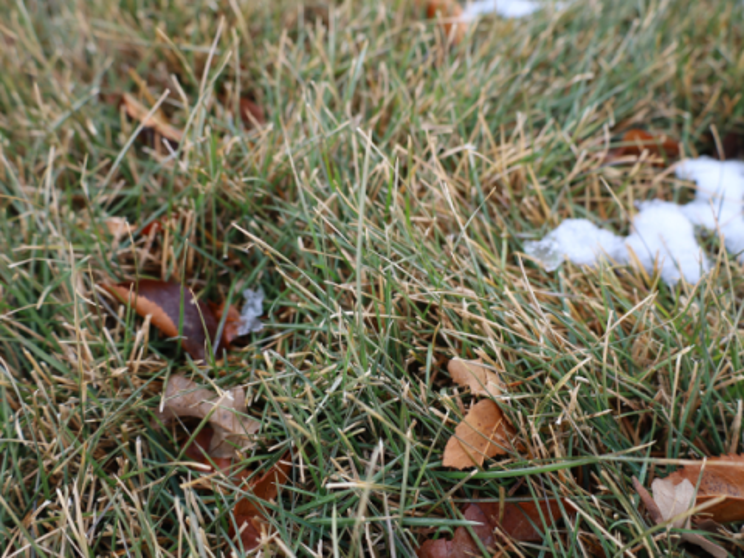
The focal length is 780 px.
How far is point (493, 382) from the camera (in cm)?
31.1
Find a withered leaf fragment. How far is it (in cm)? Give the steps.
Pixel: (171, 310)
Edge pixels: (103, 284), (214, 338)
Span in the image = √((214 - 103)² + (338 - 284)²) = 123 px
Actual span ≈ 5.5 cm
Distance from the camera = focal length × actual span / span in the image = 780 × 5.5 / 123 = 34.9 cm
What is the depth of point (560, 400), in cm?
30.8
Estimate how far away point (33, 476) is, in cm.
31.7
